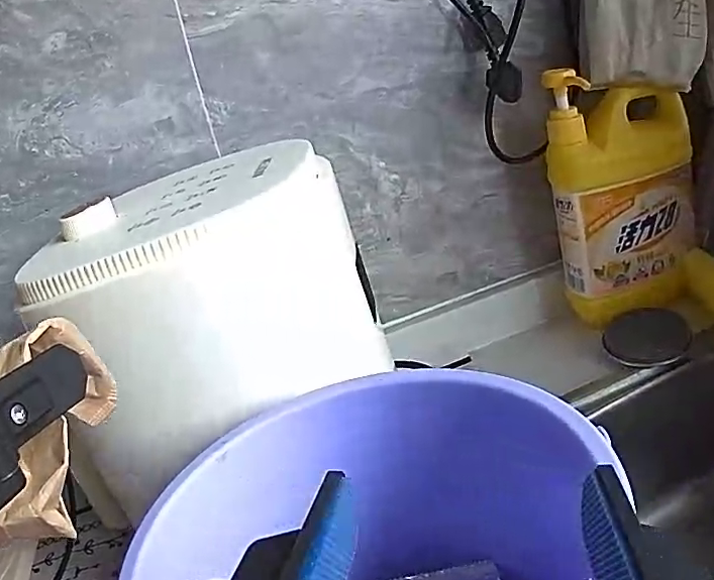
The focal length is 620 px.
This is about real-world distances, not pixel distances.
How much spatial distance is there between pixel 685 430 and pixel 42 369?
0.515 m

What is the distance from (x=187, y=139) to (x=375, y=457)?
1.052 feet

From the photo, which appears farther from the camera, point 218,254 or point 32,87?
point 32,87

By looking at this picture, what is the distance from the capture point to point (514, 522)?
0.278 metres

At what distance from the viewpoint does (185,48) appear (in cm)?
46.7

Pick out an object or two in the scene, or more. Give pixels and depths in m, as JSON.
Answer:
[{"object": "yellow detergent bottle", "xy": [618, 206], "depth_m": 0.504}, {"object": "brown bag", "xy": [46, 479], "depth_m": 0.167}, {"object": "purple bucket", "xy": [426, 436], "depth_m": 0.289}]

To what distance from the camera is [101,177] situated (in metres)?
0.487

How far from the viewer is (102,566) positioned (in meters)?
0.463

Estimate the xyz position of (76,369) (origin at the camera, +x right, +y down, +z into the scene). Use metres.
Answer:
(-0.088, 0.023, 0.177)

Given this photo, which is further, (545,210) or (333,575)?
(545,210)

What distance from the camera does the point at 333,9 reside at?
0.480 meters

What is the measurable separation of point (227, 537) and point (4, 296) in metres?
0.360

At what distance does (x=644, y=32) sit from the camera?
455 millimetres

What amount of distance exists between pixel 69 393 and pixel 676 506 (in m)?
0.519

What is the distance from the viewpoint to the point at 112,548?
483 mm

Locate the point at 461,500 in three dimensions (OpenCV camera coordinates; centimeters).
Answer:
(5.0, 10.6, 29.5)

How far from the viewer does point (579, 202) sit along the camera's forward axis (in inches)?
19.92

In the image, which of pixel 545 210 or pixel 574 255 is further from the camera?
pixel 545 210
